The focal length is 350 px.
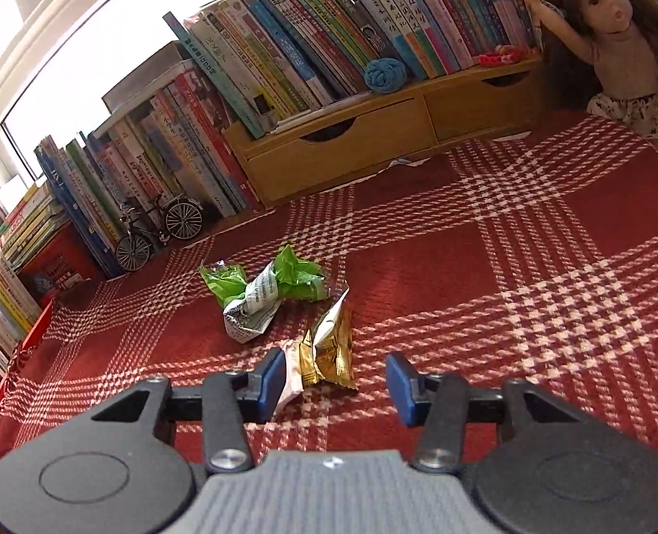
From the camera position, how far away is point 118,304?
46.1 centimetres

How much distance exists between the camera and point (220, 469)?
0.055 meters

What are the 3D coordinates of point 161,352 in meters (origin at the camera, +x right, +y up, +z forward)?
(-0.165, -0.083, 0.317)

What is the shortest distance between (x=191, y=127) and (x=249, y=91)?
0.099 meters

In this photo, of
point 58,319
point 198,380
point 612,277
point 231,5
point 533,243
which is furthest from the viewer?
point 58,319

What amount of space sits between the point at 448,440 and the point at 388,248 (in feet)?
0.798

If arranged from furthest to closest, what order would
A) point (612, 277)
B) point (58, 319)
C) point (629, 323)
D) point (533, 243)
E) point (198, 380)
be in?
point (58, 319), point (198, 380), point (533, 243), point (612, 277), point (629, 323)

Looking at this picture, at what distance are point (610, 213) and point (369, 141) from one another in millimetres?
294

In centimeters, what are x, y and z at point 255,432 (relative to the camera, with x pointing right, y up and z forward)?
(-4.8, -10.7, 21.0)

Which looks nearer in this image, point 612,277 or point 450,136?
point 612,277

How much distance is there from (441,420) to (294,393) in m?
0.148

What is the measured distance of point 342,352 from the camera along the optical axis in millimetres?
218

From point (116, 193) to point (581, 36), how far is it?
0.689 m

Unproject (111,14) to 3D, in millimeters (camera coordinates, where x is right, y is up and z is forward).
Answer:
(-434, 502, 472)

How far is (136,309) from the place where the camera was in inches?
16.56

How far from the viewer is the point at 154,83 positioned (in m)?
0.414

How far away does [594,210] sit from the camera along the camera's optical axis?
0.225 m

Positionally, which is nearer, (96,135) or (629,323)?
(629,323)

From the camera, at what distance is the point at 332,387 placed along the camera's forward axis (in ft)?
0.708

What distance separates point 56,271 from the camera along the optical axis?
1.838ft

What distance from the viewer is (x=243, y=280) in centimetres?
29.8

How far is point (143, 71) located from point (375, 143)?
36.1cm

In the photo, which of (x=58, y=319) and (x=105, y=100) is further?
(x=58, y=319)
